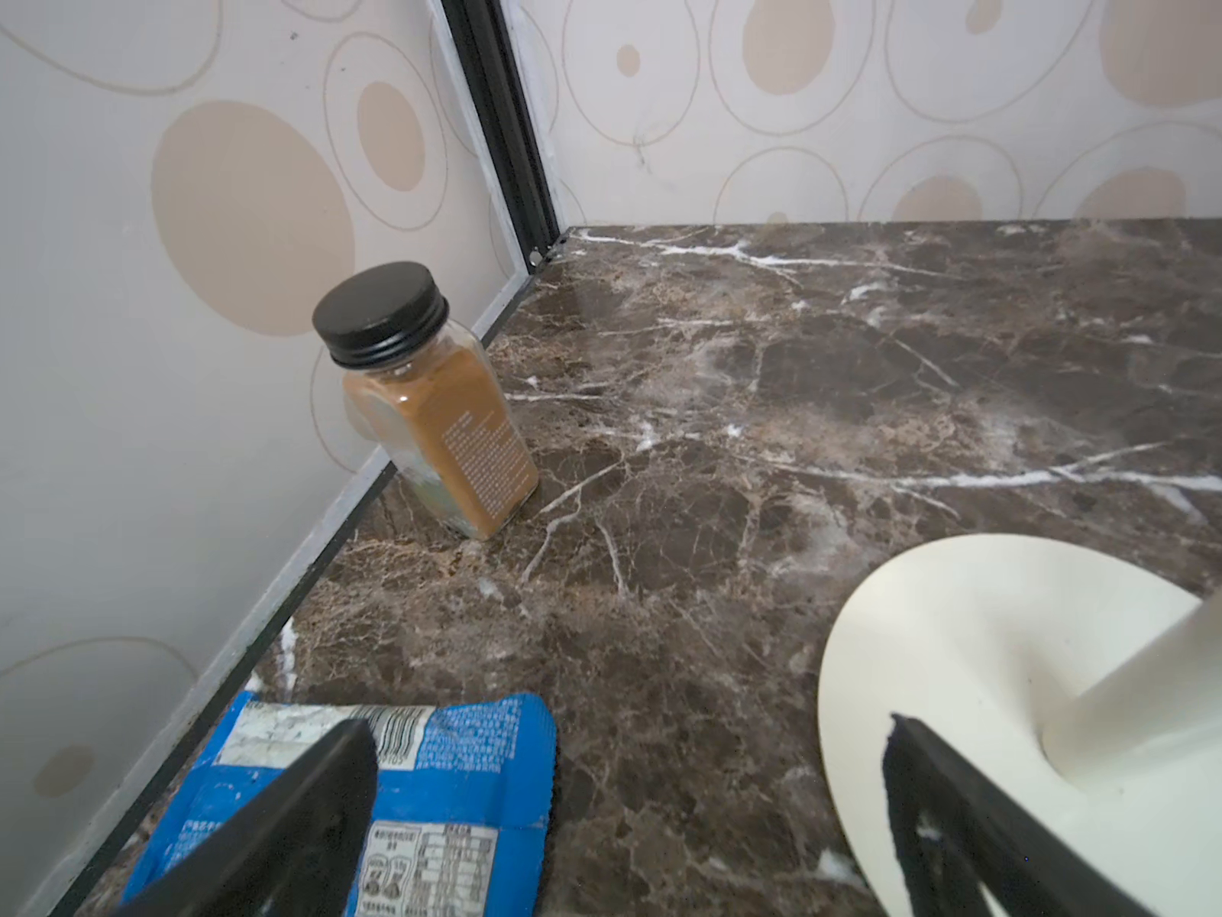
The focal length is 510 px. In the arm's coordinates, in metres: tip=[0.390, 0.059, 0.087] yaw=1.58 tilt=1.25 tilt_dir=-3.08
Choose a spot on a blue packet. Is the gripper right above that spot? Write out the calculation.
Blue packet: pixel (464, 762)
Where the gripper would land: (674, 839)
Offset right in the image ≈ -0.065 m
Offset up in the image ≈ 0.020 m
Image right, in the arm's axes = (cos(yaw), sin(yaw)) = (cos(1.58), sin(1.58)) = (-0.009, 1.000)
Image up, in the arm's axes = (-sin(yaw), cos(yaw)) = (-1.000, -0.009)
Move = offset right × image right + offset up × image up = -0.065 × (-0.009, 1.000) + 0.020 × (-1.000, -0.009) = (-0.019, -0.065) m
New position = tip + move = (0.390, 0.059) + (-0.019, -0.065) = (0.371, -0.006) m
Length of the move = √((-0.019)² + (-0.065)²) = 0.068 m
Lined up (within 0.02 m)? 0.068 ≥ 0.02, so no
